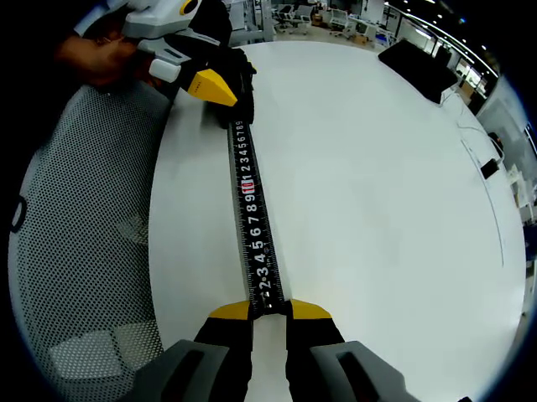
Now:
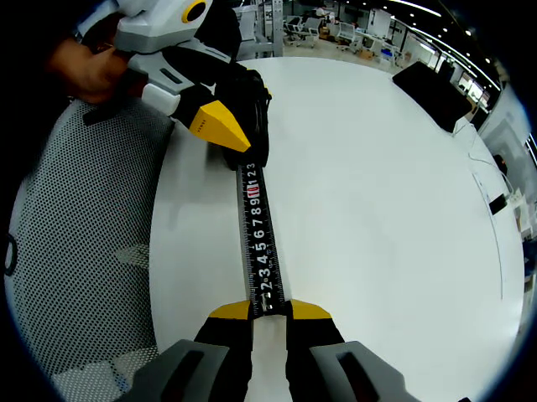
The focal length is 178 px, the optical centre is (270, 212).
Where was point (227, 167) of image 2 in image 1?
[220, 127]
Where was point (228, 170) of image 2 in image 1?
[221, 129]
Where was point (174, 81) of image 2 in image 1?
[175, 56]
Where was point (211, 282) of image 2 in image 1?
[203, 223]
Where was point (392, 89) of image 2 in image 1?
[378, 66]
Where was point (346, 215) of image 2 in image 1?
[327, 162]
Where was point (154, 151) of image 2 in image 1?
[156, 126]
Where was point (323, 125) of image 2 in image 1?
[307, 94]
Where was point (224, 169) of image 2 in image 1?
[218, 132]
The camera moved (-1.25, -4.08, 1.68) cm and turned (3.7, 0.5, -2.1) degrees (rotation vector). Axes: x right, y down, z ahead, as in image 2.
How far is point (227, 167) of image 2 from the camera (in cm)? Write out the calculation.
In image 1: (220, 127)
Lens distortion: too large to triangulate
Depth by eye ~ 18.2 cm
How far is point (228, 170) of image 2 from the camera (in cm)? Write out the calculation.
In image 1: (221, 129)
Lens distortion: too large to triangulate
Depth by eye ~ 18.0 cm
